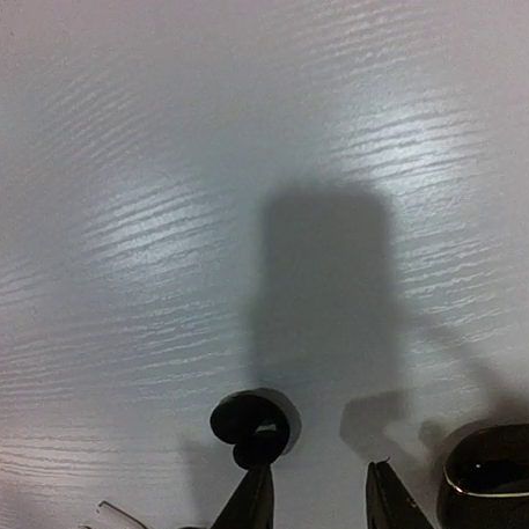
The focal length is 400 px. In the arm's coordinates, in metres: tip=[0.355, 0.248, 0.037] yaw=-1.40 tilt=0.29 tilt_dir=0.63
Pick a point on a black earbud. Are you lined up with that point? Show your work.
Black earbud: pixel (247, 419)
Spot straight below the gripper: (329, 426)
Gap right in the picture ≈ -0.025 m
Gap up in the picture ≈ 0.004 m
Picture right, in the arm's axes = (cos(yaw), sin(yaw)) = (cos(-1.40), sin(-1.40)) = (0.170, -0.985)
Picture up, in the arm's axes = (-sin(yaw), cos(yaw)) = (0.985, 0.170)
Move = gap right × picture right + gap up × picture up = -0.025 × (0.170, -0.985) + 0.004 × (0.985, 0.170) = (0.000, 0.025) m
Goal = tip + move = (0.355, 0.248) + (0.000, 0.025) = (0.355, 0.273) m
Distance to move = √(0.000² + 0.025²) = 0.025 m
Lined up (within 0.02 m)? 0.025 ≥ 0.02, so no
